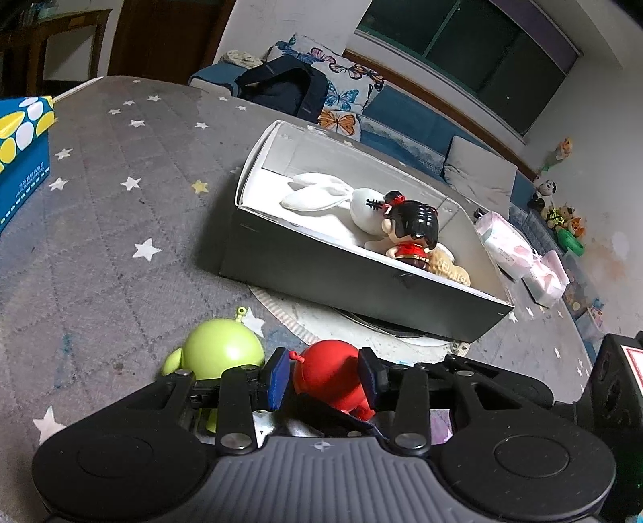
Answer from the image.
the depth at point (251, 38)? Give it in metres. 1.378 m.
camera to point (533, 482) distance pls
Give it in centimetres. 3.8 cm.
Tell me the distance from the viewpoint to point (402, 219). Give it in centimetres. 28.8 cm.
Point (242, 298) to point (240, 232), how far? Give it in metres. 0.056 m.
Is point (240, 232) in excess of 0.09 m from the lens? Yes.
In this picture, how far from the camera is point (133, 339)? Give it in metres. 0.167 m.
